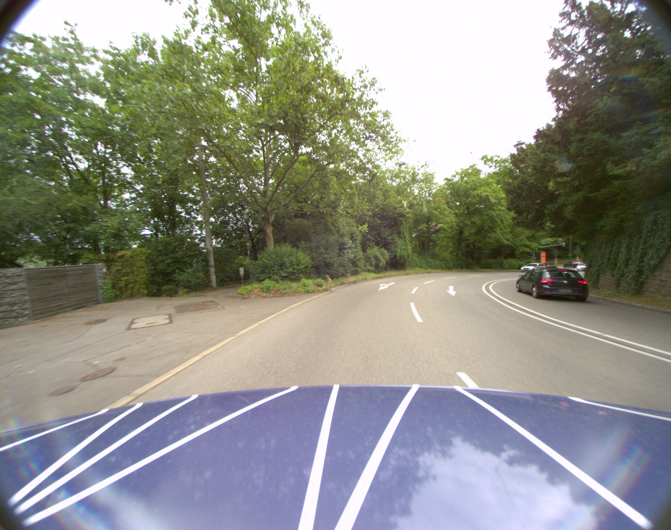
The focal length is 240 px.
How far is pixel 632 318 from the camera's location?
7.58 m

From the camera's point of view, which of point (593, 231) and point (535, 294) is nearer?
point (535, 294)

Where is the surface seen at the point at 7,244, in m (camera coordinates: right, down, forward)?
(-12.59, -0.88, 9.02)

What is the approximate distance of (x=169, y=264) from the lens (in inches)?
477

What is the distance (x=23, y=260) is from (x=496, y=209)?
40723mm

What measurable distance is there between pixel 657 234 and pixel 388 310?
36.2ft

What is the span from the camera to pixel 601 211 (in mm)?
11694

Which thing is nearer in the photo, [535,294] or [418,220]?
[535,294]

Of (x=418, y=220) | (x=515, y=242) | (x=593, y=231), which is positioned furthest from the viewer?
(x=515, y=242)

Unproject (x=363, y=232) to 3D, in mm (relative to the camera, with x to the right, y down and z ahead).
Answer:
(2478, -3285, 21989)

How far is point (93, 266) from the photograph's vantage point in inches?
422

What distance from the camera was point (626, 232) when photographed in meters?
10.6

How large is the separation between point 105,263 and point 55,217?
239cm

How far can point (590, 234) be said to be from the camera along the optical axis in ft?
51.3

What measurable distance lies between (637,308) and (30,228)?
23.7 meters

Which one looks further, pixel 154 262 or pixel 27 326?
pixel 154 262

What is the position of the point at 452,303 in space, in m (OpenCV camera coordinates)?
(4.85, 1.50, 9.88)

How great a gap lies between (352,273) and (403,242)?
980 centimetres

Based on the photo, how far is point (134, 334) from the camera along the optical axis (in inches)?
235

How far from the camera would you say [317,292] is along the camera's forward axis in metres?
11.8

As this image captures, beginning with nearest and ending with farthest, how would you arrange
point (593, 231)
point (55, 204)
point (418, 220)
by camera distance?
1. point (55, 204)
2. point (593, 231)
3. point (418, 220)

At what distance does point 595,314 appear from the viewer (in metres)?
8.10

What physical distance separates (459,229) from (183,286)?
33896mm
